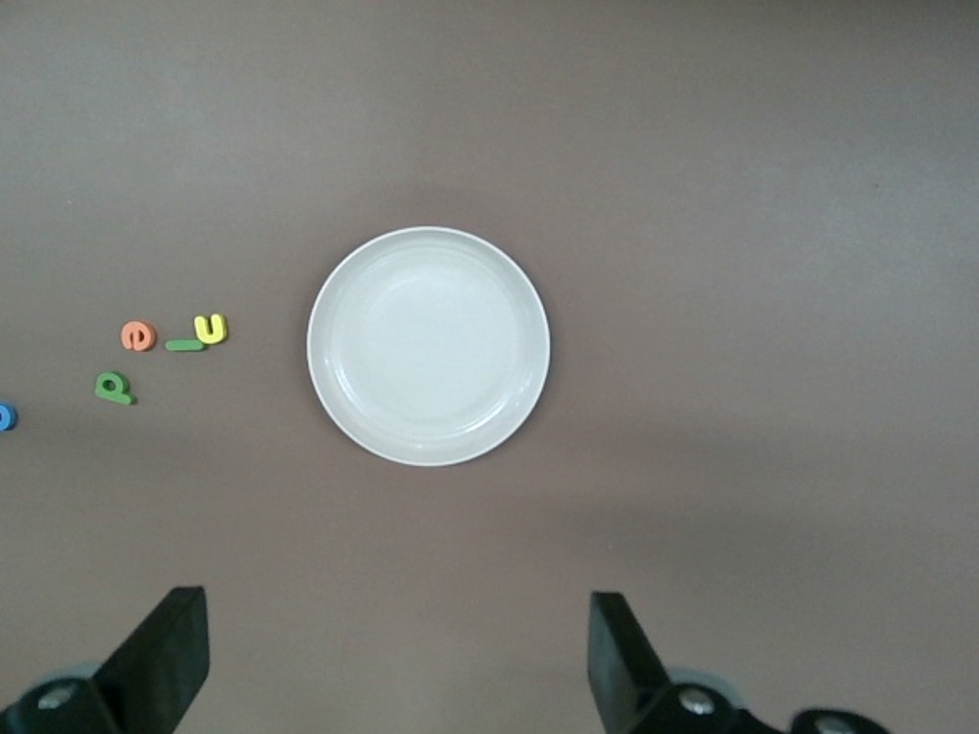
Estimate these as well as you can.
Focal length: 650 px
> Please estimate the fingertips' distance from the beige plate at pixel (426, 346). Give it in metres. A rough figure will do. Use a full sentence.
From the end effector fingertips to the beige plate at pixel (426, 346) it is 0.40 metres.
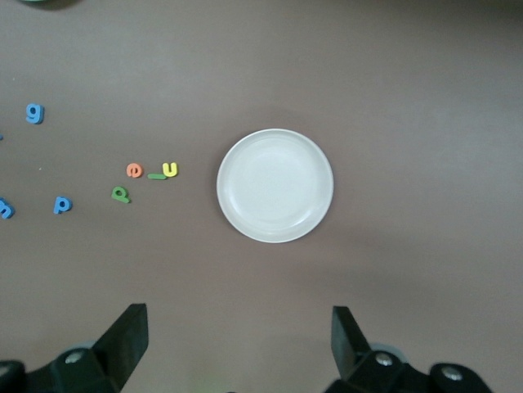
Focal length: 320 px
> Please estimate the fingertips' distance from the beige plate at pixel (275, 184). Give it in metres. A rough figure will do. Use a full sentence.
From the end effector fingertips to the beige plate at pixel (275, 184) it is 0.41 metres.
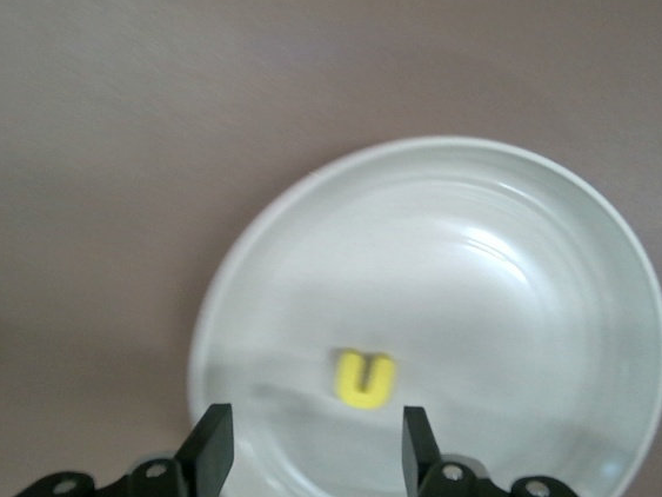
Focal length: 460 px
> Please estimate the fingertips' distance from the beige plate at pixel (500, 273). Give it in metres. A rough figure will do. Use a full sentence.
From the end effector fingertips to the beige plate at pixel (500, 273) it is 0.10 metres.
